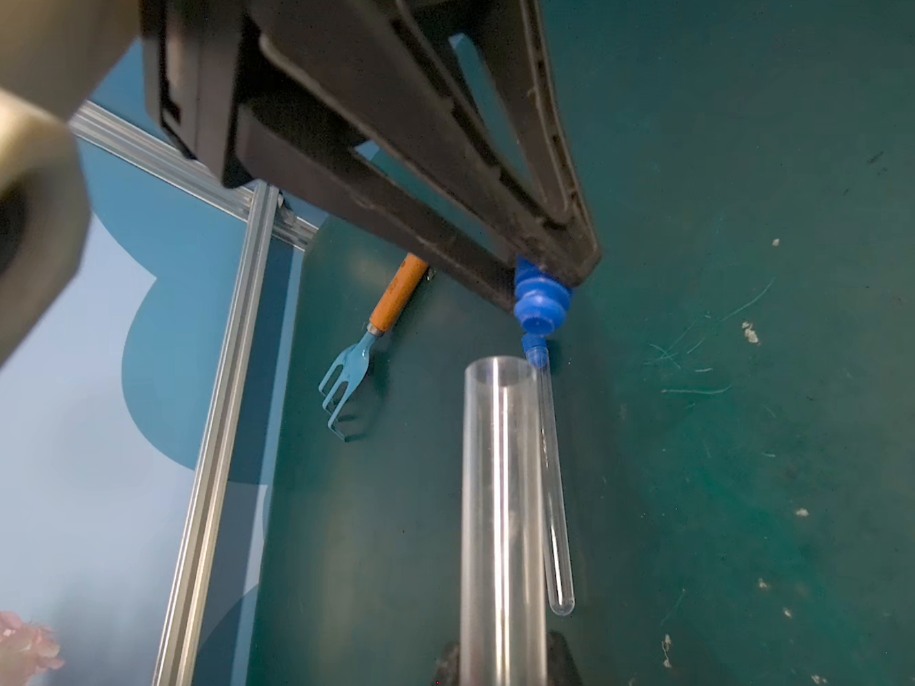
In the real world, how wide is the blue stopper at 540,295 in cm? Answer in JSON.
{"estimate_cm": 1.3}
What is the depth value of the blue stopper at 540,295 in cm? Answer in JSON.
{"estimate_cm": 10.6}
